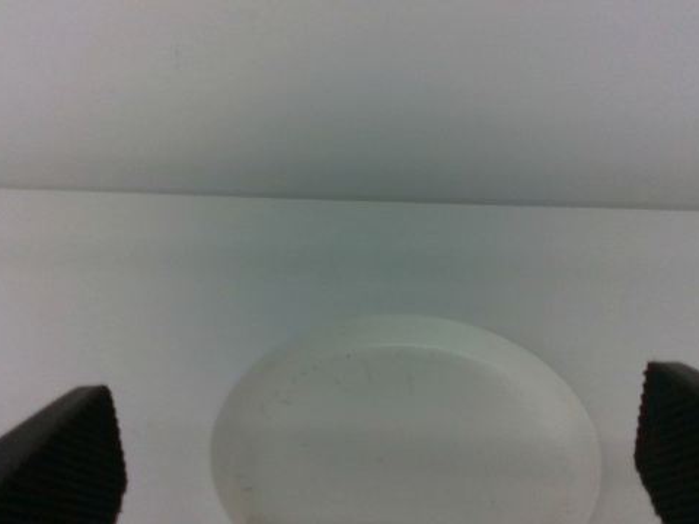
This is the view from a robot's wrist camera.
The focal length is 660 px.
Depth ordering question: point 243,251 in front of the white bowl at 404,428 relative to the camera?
No
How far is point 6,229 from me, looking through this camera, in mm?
517
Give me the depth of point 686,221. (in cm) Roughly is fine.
56
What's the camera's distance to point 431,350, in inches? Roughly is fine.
16
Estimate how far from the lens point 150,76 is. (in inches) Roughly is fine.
24
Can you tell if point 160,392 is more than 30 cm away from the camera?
Yes
